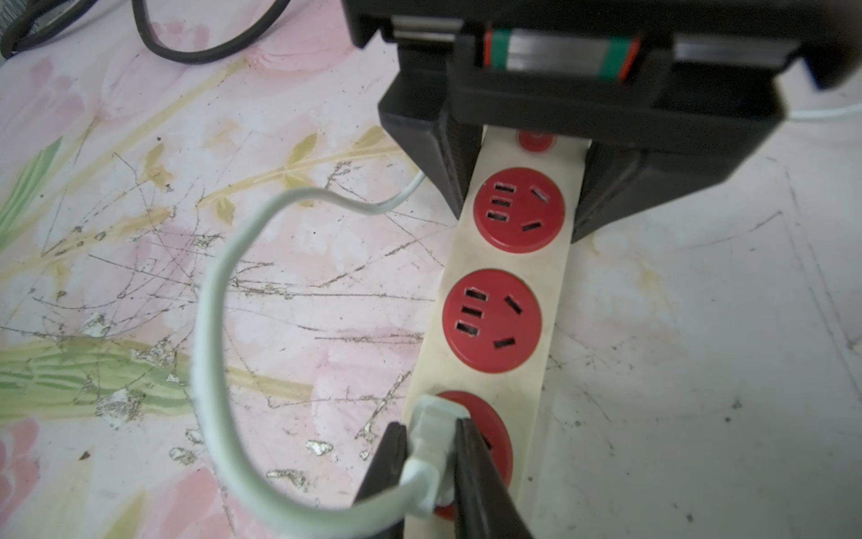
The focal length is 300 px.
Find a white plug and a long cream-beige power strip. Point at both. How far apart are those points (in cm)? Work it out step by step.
White plug: at (435, 416), depth ≈ 9.8 cm
Long cream-beige power strip: at (510, 390), depth ≈ 11.1 cm
Difference across the image ≈ 2.8 cm
Depth difference = 11.1 - 9.8 = 1.3 cm
Distance = √(difference across the image² + depth difference²) = √(2.8² + 1.3²) = 3.1 cm
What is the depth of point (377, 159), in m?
0.193
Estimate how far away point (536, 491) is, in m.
0.125
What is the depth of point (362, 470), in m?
0.138
